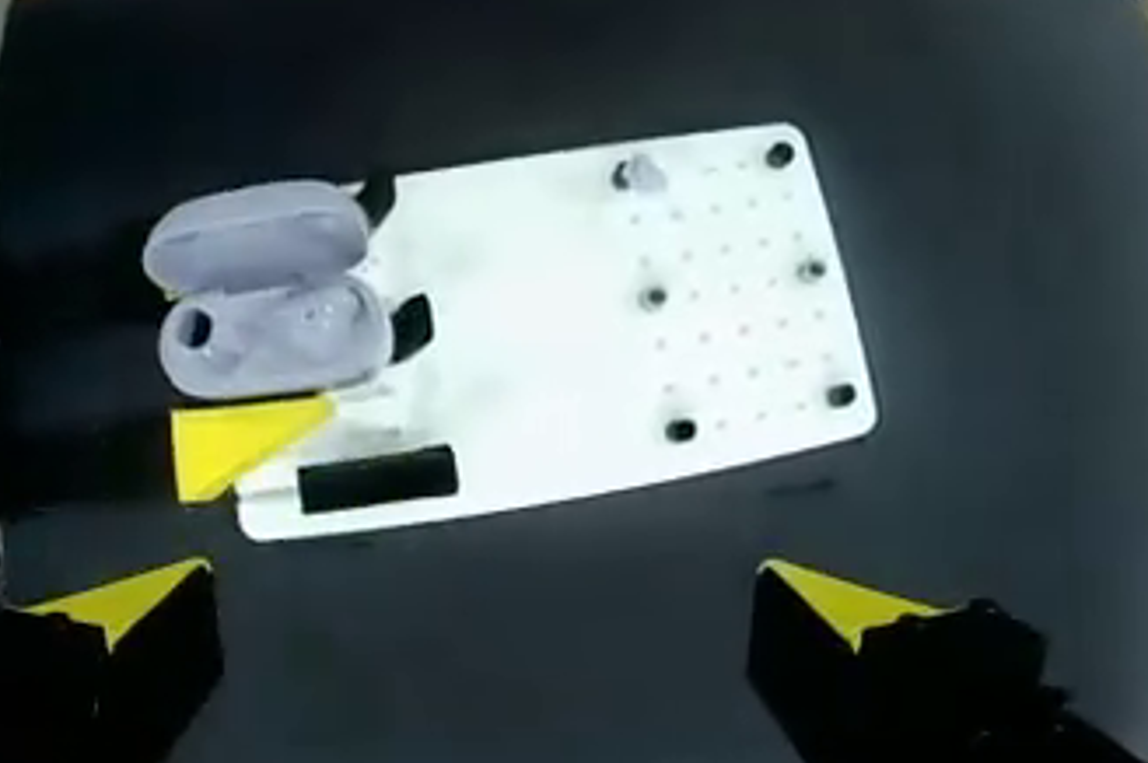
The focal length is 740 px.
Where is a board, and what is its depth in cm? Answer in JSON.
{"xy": [614, 313], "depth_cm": 33.2}
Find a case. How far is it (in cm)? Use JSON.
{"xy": [281, 334], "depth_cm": 15.2}
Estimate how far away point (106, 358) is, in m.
0.333
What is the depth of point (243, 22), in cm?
37.6
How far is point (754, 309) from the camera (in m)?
0.333
